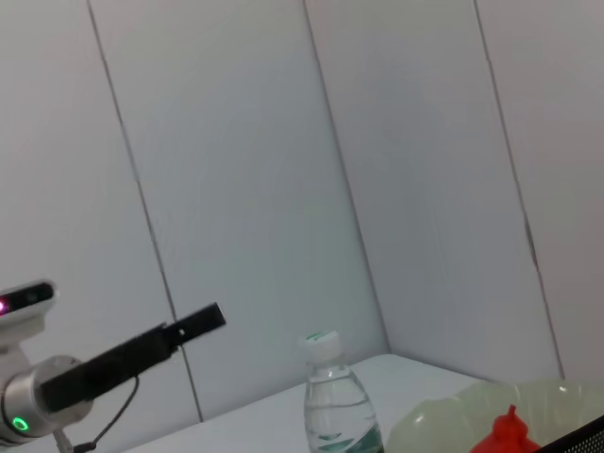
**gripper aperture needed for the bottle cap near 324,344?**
Close to 2.7 centimetres.

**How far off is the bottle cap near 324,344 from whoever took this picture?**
Close to 45.6 centimetres.

